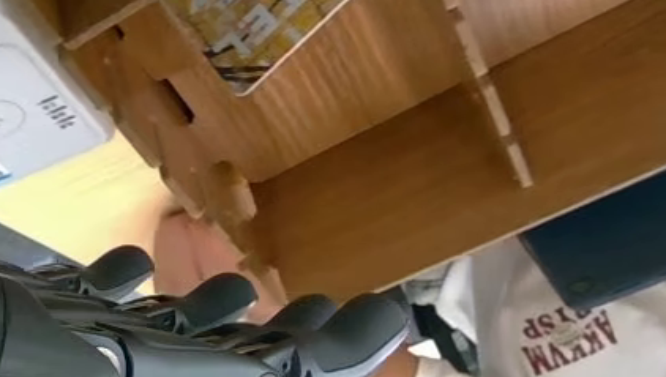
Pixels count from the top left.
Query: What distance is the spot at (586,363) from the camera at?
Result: 31.5 inches.
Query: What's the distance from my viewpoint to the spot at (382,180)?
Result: 11.1 inches.
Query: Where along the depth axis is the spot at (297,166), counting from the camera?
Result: 11.7 inches.
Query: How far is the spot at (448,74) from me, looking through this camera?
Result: 11.0 inches.
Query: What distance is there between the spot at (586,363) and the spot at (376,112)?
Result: 24.2 inches.
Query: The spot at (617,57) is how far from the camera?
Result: 10.6 inches.
